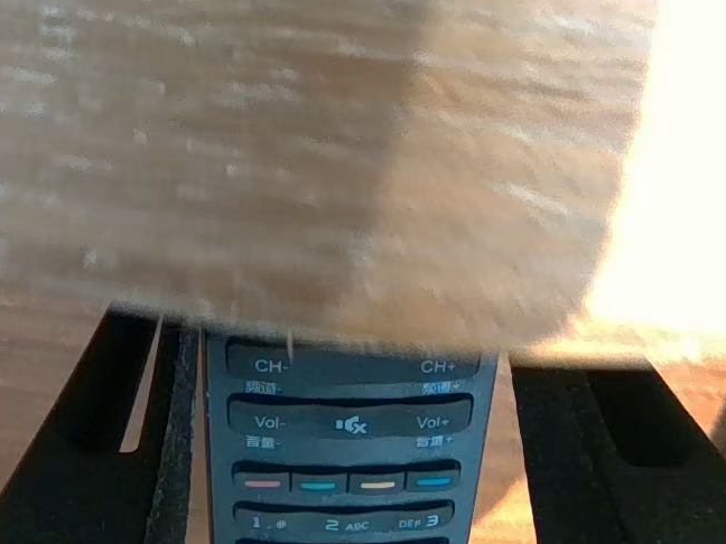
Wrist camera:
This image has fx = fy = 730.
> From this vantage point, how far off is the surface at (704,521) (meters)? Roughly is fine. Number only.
0.08
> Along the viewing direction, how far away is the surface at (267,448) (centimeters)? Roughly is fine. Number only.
13
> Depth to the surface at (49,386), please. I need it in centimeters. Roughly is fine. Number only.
17
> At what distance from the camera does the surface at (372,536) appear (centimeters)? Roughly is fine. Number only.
13
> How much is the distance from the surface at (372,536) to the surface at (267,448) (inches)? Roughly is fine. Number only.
1
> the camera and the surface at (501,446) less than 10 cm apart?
no
